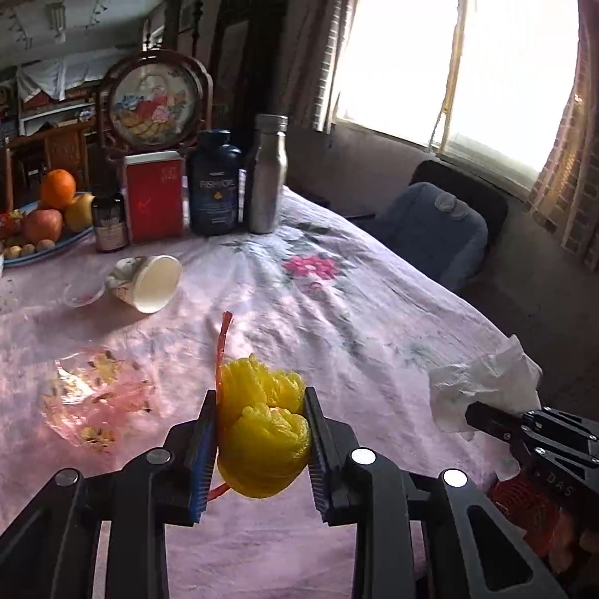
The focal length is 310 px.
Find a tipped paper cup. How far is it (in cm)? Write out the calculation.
Pixel: (156, 283)
Endpoints: (128, 305), (160, 255)
Apparent size = √((160 − 128)² + (305 − 255)²) = 59 px
Real size ≈ 6.6 cm
Distance from the camera = focal length × real size / apparent size = 310 × 6.6 / 59 = 34.7 cm
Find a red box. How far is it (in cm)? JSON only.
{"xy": [154, 196], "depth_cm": 43.8}
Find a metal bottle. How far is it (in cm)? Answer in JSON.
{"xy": [269, 176], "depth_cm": 47.8}
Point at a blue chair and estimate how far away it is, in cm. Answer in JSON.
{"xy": [436, 231], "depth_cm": 93.0}
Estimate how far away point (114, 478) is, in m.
0.072
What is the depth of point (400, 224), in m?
1.063
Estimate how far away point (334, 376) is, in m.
0.297
